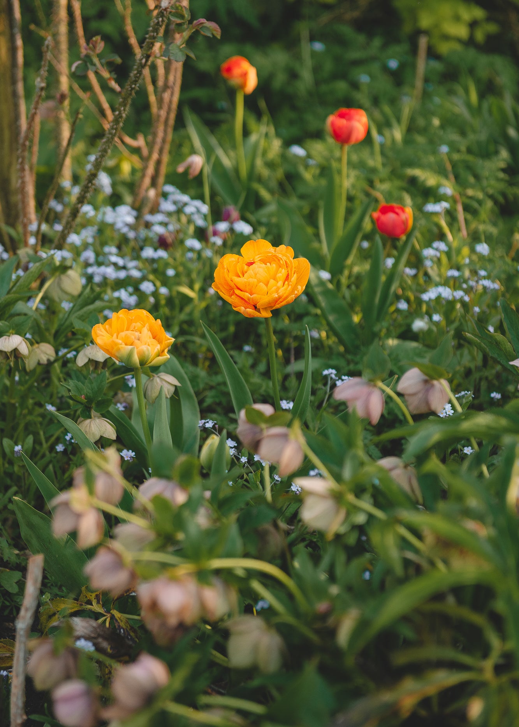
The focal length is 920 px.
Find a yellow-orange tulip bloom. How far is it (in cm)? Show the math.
Location: (261, 277)
Endpoints: (213, 286), (309, 270)
Size in pixels = √((309 - 213)² + (286 - 270)²) = 97 px
Real size ≈ 9.3 cm
Distance = focal length · real size / size in pixels = 920 · 9.3 / 97 = 88.2 cm
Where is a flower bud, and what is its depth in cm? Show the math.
Location: (169, 606)
Endpoints: (151, 632), (189, 576)
Size in pixels = √((189 - 151)² + (632 - 576)²) = 68 px
Real size ≈ 4.7 cm
Distance = focal length · real size / size in pixels = 920 · 4.7 / 68 = 63.6 cm
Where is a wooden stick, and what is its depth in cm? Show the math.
Location: (25, 145)
Endpoints: (24, 244), (47, 37)
Size in pixels = √((47 - 24)² + (244 - 37)²) = 208 px
Real size ≈ 29.3 cm
Distance = focal length · real size / size in pixels = 920 · 29.3 / 208 = 129.6 cm
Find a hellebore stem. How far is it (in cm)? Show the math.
Location: (461, 412)
Endpoints: (441, 379), (488, 476)
Size in pixels = √((488 - 441)² + (476 - 379)²) = 108 px
Real size ≈ 9.5 cm
Distance = focal length · real size / size in pixels = 920 · 9.5 / 108 = 80.9 cm
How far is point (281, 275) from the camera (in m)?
0.869
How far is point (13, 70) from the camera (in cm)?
130.7
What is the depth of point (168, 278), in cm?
139.4
